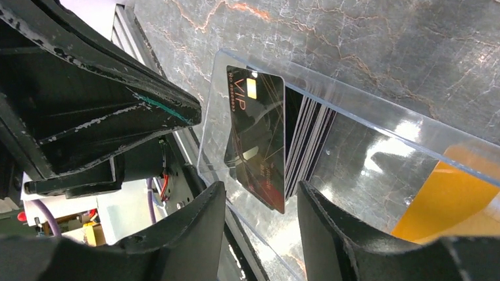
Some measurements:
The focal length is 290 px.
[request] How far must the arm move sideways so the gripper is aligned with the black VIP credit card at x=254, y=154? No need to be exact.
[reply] 5 mm to the left.
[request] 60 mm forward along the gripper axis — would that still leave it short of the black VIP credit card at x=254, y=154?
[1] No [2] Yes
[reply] 1
